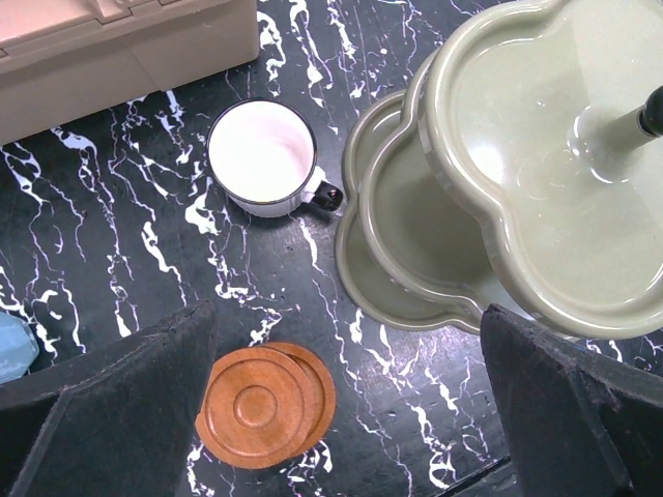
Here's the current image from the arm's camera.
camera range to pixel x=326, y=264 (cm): 46
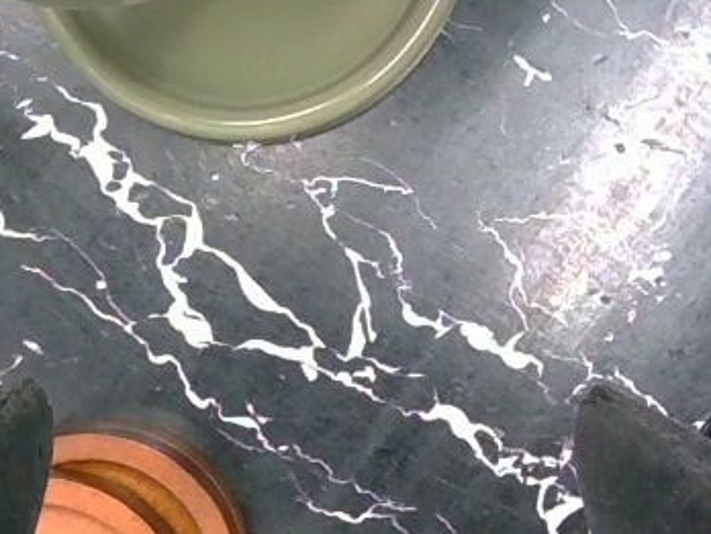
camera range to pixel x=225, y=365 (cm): 34
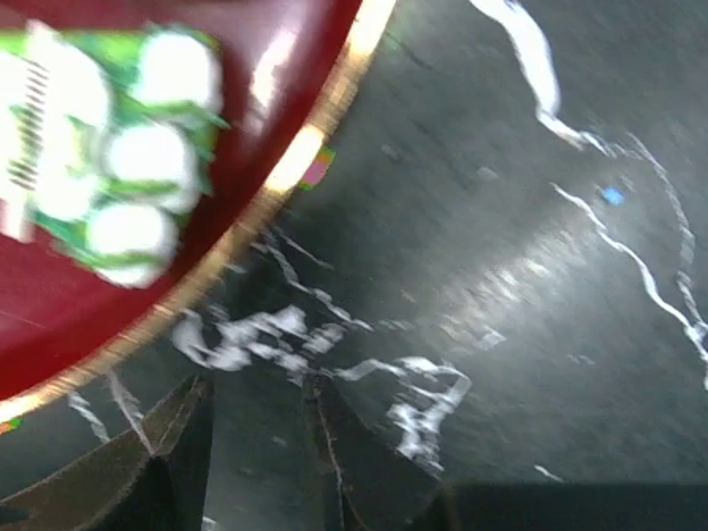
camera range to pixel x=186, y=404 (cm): 12
